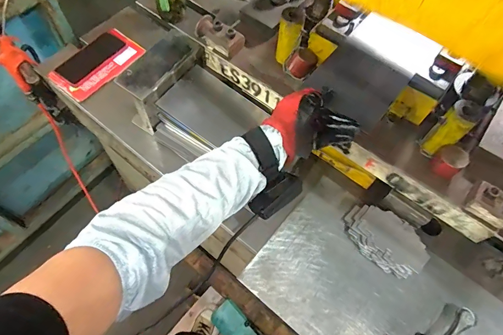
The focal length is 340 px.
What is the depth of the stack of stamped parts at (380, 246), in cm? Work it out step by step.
Edges: (347, 212), (422, 268)
Real span parallel to the image plane ≈ 16.2 cm
Apparent span = √((422 − 347)² + (268 − 212)²) = 94 px
Depth = focal length × real span / apparent span = 340 × 16.2 / 94 = 58.6 cm
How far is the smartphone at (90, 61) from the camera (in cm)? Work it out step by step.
Edges: (63, 78), (117, 36)
Real span parallel to the image plane ≈ 15.4 cm
Apparent span = √((117 − 63)² + (78 − 36)²) = 68 px
Depth = focal length × real span / apparent span = 340 × 15.4 / 68 = 77.0 cm
